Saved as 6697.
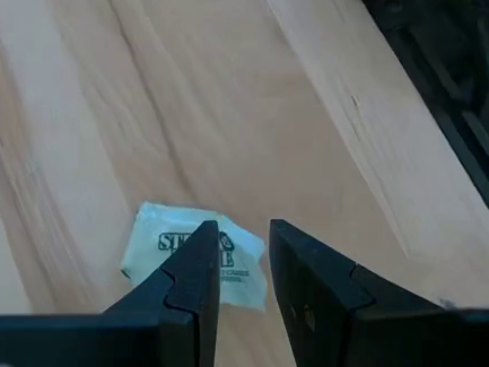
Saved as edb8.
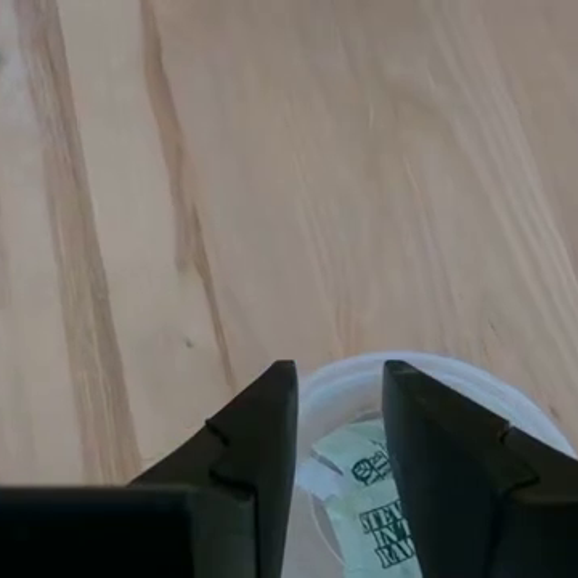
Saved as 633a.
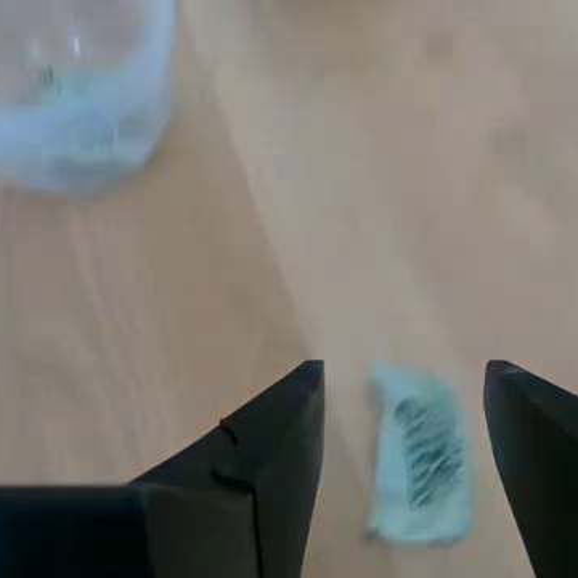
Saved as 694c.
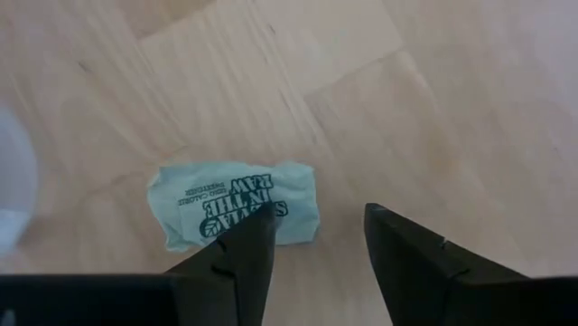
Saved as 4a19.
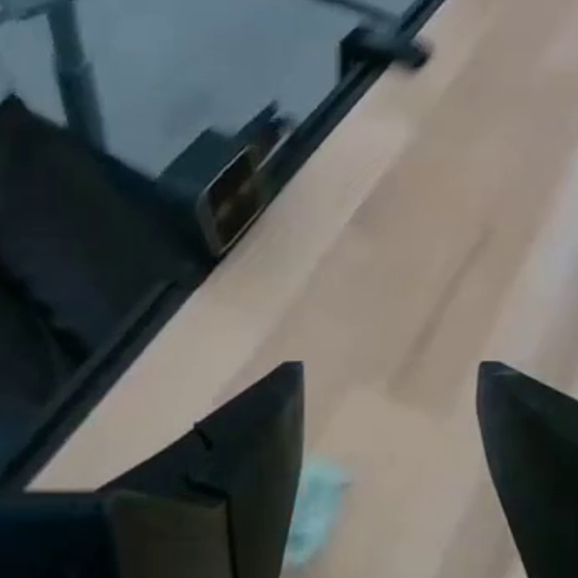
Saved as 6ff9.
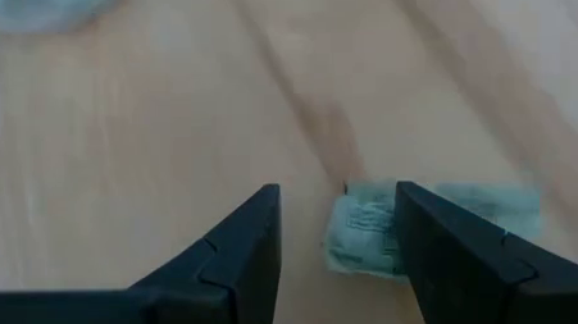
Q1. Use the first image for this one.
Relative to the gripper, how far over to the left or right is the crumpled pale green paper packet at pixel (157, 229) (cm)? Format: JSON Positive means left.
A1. {"left_cm": 2.9}

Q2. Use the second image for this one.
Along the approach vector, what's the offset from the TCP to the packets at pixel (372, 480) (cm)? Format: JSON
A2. {"answer_cm": 5.4}

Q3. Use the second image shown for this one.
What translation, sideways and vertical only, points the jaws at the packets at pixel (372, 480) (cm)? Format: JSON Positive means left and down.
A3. {"left_cm": -2.0, "down_cm": 7.2}

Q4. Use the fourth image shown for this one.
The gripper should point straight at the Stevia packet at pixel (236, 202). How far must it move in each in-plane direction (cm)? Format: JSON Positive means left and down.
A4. {"left_cm": 3.1, "down_cm": -0.4}

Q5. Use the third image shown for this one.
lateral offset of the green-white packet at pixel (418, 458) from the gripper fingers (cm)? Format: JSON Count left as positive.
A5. {"left_cm": -1.0}

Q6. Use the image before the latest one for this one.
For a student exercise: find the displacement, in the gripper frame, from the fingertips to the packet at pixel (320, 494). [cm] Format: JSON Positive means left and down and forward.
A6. {"left_cm": 1.8, "down_cm": 9.7, "forward_cm": 7.9}

